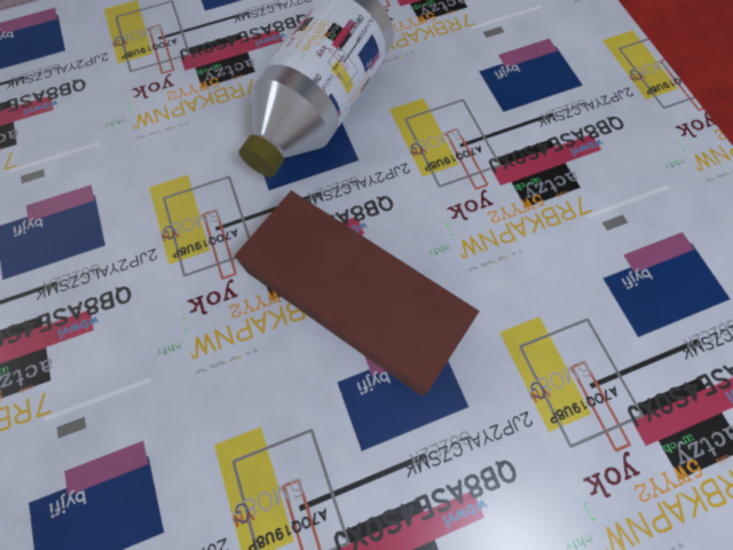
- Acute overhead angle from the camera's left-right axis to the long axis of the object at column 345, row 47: 62 deg
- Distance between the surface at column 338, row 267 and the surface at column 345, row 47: 6.4 in
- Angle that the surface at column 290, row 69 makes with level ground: 3 deg
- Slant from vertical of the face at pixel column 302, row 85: 69 deg
